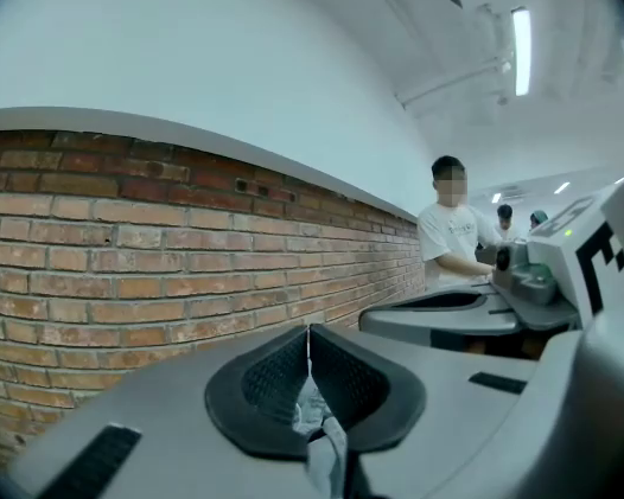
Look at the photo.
### What's the camera depth reading for pixel (387, 126)? Answer in millimeters.
1040

### How far from the camera would you say pixel (367, 373) is? Answer in millimeters.
64

### At what distance from the camera does pixel (157, 213) appear? Answer in millimeters.
338

### How much distance separates the camera from pixel (336, 159)? Answer in millimeters.
589

### How far does pixel (408, 293) lie from the point of view of this shot? Answer in millimeters.
1360

### Using depth, how far is pixel (408, 293) from pixel (367, 373)? Answer in millimeters.
1542

